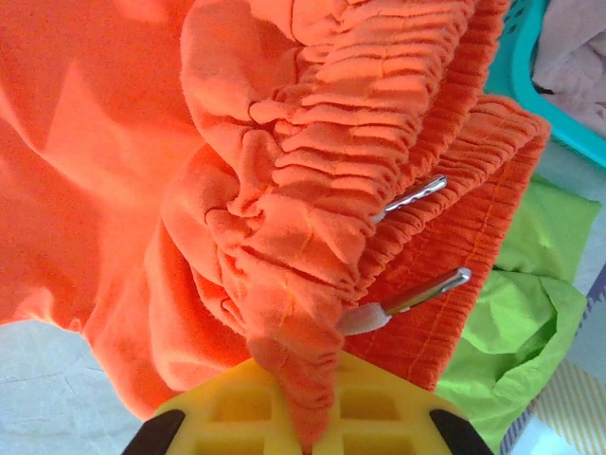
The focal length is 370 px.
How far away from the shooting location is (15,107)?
0.22 meters

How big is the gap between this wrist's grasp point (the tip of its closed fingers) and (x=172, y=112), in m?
0.21

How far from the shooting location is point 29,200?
0.797 feet

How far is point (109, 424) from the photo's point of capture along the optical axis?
0.32 metres

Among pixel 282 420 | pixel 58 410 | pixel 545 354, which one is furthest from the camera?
pixel 545 354

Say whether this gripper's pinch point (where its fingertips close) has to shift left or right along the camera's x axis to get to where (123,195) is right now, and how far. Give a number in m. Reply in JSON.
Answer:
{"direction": "left", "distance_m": 0.122}

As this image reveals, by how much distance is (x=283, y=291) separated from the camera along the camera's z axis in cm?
7.0

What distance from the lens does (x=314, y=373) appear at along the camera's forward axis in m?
0.07

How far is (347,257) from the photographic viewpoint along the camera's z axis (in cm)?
6.7

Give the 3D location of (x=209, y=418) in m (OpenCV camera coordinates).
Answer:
(-0.015, 0.031, 0.061)

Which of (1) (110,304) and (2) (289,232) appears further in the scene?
(1) (110,304)

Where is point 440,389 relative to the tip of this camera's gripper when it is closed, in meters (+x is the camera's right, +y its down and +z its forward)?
(0.134, 0.118, 0.260)

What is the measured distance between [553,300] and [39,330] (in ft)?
1.44

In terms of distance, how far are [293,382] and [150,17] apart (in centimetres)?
24.2

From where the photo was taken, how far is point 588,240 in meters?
0.42

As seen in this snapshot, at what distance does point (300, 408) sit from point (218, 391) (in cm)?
1.7

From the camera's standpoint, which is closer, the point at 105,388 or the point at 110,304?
the point at 110,304

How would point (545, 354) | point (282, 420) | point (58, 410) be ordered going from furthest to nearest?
point (545, 354) > point (58, 410) > point (282, 420)

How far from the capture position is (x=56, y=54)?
222 millimetres

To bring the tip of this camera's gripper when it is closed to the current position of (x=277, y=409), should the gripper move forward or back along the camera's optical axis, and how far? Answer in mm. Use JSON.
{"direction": "back", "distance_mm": 28}

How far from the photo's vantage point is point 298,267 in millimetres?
70

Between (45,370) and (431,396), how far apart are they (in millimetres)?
324

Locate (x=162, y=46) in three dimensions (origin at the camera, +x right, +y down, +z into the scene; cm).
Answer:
(-8.7, -11.6, 23.5)

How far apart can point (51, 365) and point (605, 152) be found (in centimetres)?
44.0

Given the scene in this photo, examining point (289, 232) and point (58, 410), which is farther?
point (58, 410)

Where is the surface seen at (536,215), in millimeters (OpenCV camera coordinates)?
(215, -12, 334)

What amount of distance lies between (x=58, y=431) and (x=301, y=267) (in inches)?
13.69
